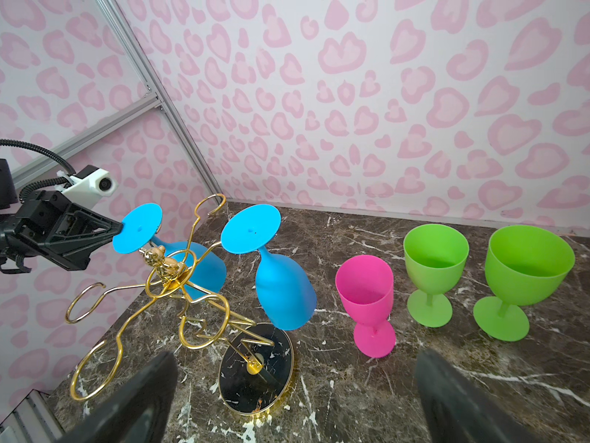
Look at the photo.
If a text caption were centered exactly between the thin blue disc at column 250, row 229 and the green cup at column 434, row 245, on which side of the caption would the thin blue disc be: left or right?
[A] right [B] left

B

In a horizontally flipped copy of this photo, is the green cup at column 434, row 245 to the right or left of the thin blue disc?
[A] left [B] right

A

